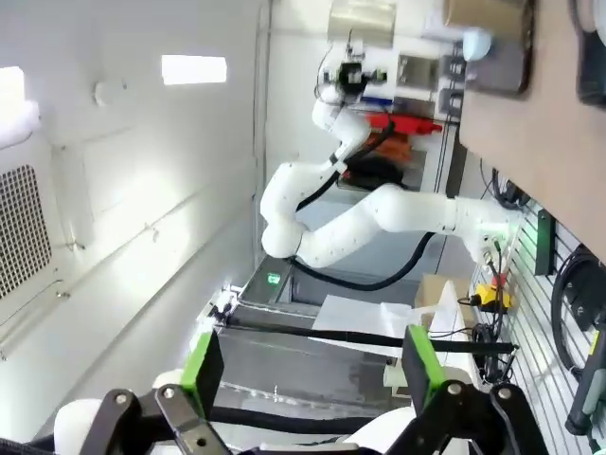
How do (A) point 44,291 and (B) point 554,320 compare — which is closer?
(B) point 554,320

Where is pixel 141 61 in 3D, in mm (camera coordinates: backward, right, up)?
(-1880, -1095, 1156)

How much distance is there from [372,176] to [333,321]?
3.37m

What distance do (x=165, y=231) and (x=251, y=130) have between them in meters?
2.18

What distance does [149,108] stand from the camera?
208.8cm

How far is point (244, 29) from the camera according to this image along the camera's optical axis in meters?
3.39

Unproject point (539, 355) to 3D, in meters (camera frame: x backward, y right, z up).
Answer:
(-0.575, 0.487, -0.251)

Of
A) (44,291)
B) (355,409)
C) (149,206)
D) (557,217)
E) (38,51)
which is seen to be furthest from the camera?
(355,409)

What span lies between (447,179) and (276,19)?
3.13 metres

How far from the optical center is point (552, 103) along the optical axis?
1.327 ft

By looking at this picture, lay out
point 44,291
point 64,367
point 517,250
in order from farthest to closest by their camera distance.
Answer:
point 64,367 → point 44,291 → point 517,250

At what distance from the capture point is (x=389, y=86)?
13.106 feet

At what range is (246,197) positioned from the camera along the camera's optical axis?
4340mm

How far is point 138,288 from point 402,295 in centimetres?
400.2

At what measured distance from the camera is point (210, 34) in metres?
2.70

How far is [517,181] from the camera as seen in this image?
1.775ft

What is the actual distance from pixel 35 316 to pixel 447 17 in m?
1.95

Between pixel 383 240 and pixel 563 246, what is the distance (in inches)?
148.64

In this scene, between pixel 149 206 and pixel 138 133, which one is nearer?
pixel 138 133

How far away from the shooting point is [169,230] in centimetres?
260.7

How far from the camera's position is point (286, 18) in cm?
392.0

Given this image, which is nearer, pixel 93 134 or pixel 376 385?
pixel 93 134

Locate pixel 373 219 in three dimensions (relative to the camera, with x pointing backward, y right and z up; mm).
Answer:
(-929, 182, 46)
